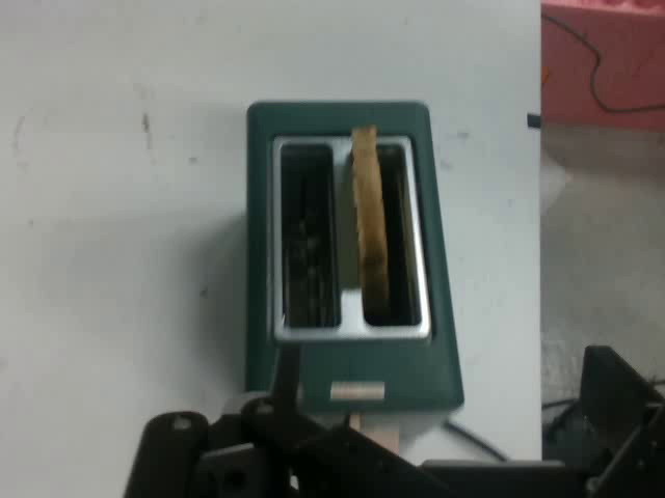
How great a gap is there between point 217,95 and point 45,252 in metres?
0.218

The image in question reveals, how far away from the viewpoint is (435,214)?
15.80 inches

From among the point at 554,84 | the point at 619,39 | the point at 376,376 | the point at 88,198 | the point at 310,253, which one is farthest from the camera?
the point at 554,84

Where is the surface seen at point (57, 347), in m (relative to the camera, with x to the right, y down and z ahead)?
(-0.225, 0.081, 0.517)

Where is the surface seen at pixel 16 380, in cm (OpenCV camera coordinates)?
(-25.2, 10.5, 50.5)

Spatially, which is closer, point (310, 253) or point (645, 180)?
point (310, 253)

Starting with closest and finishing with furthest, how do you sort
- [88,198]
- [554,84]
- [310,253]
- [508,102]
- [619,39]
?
1. [310,253]
2. [88,198]
3. [508,102]
4. [619,39]
5. [554,84]

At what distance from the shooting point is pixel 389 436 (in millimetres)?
400

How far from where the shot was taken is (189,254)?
21.85 inches

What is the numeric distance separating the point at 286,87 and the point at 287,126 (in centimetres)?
22.9

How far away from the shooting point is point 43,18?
0.649 m

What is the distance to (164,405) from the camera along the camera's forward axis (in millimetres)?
503

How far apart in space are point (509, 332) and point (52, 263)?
39.8 centimetres

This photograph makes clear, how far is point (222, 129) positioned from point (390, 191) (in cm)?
24.6

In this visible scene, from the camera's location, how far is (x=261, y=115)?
42.2 cm

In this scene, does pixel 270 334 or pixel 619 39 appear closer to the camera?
pixel 270 334

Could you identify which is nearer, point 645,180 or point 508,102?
point 508,102

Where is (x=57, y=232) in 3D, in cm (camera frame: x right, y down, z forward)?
(-24.2, -1.3, 55.6)

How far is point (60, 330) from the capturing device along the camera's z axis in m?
0.523

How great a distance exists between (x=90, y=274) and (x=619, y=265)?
128.9 centimetres

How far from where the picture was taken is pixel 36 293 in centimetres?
53.4

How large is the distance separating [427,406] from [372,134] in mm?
161

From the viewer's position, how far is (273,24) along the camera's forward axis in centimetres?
66.2
